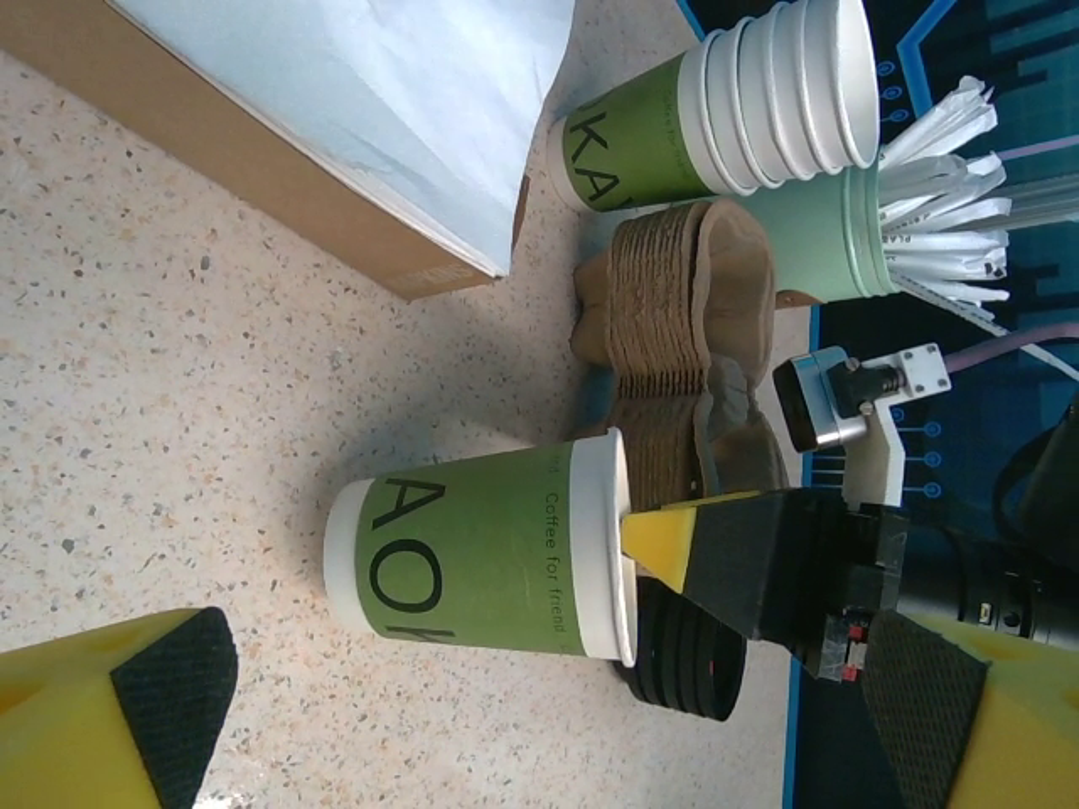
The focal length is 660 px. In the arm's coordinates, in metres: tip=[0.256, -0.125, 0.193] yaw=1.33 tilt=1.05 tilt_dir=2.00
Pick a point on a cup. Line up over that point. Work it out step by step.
Cup: pixel (493, 551)
Spot straight below the gripper: (75, 545)
Gap right in the image ≈ 0.093 m
Gap up in the image ≈ -0.003 m
Image right, in the arm's axes = (cos(yaw), sin(yaw)) = (cos(1.33), sin(1.33)) = (0.238, 0.971)
Image up, in the arm's axes = (-sin(yaw), cos(yaw)) = (-0.971, 0.238)
Move = gap right × image right + gap up × image up = 0.093 × (0.238, 0.971) + (-0.003) × (-0.971, 0.238) = (0.025, 0.090) m
New position = tip + move = (0.256, -0.125) + (0.025, 0.090) = (0.281, -0.035) m
Length of the move = √(0.025² + 0.090²) = 0.093 m
Lined up already (within 0.02 m)? 0.093 ≥ 0.02, so no
